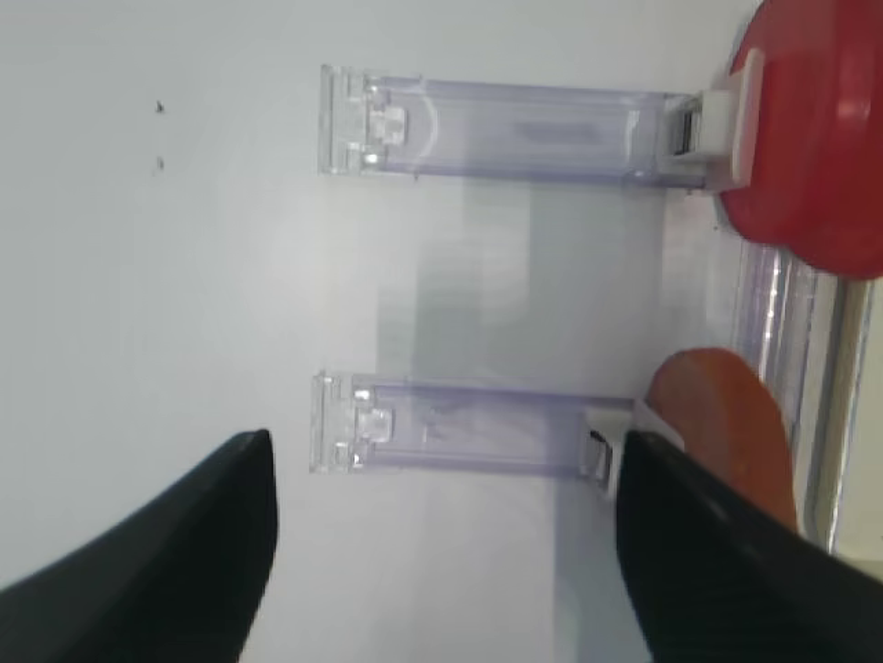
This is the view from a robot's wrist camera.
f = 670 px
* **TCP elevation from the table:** 14.7 centimetres
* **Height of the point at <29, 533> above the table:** 0.0 centimetres
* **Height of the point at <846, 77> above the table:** 8.1 centimetres
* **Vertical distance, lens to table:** 26.4 centimetres
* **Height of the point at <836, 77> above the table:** 8.0 centimetres
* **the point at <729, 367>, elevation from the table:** 6.5 centimetres
